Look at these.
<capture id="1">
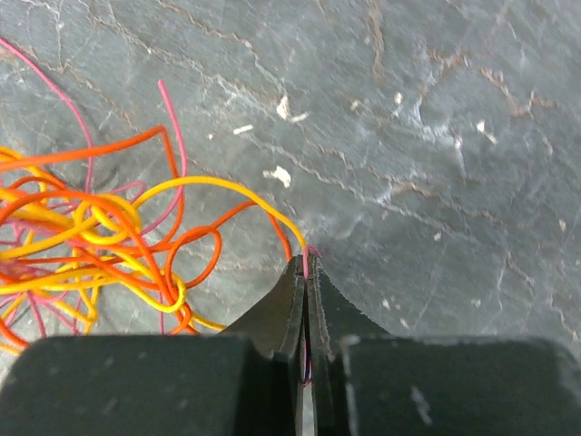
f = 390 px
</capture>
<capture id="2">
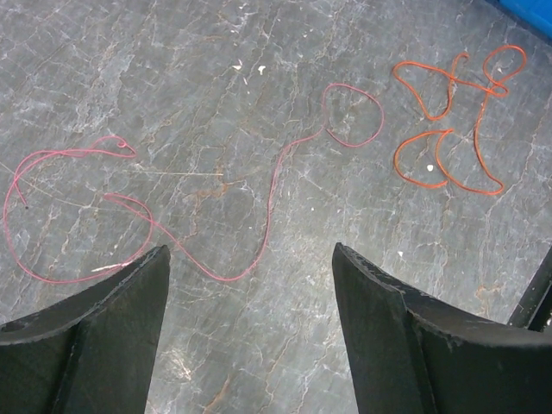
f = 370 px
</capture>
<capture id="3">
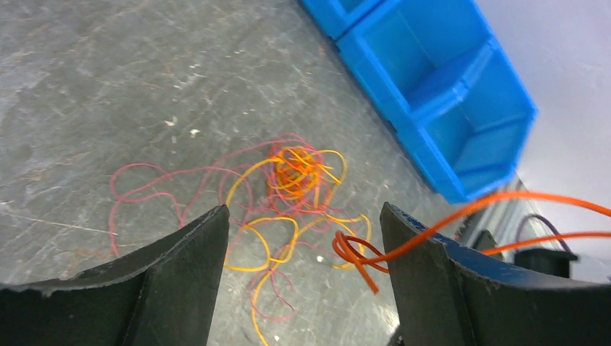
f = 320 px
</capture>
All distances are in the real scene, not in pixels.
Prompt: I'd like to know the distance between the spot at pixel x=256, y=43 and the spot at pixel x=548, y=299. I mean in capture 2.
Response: About 40.2 cm.

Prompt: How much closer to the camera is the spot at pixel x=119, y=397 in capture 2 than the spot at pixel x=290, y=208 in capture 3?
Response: 28.1 cm.

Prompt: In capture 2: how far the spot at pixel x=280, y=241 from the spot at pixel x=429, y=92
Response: About 23.7 cm.

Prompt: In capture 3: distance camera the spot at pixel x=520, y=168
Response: About 68.3 cm.

